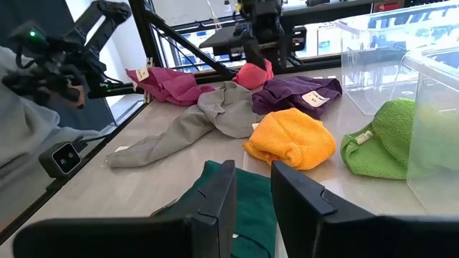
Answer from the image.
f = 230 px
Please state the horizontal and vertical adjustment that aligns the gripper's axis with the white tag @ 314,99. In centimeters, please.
In the gripper frame, pointing the fingers straight at the white tag @ 314,99 calls for a shift of 14.8 cm to the right and 4.7 cm down.
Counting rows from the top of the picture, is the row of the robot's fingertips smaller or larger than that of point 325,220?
The row number is smaller for the robot's fingertips.
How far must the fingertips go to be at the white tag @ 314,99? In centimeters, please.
I'd put it at 37.6 cm.
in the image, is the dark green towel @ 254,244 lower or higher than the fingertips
The dark green towel @ 254,244 is lower in the image.
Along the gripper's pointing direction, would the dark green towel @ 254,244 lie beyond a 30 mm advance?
Yes.
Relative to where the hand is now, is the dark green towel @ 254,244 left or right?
I'd say right.
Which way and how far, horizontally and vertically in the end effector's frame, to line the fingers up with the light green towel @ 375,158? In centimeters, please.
You'd move 17.0 cm to the right and 8.0 cm down.
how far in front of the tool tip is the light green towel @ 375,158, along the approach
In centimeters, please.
Around 16.3 cm forward.
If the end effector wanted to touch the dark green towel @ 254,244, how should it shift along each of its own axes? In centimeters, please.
The hand-frame displacement from the fingertips to the dark green towel @ 254,244 is 1.2 cm to the right, 13.0 cm down and 7.8 cm forward.
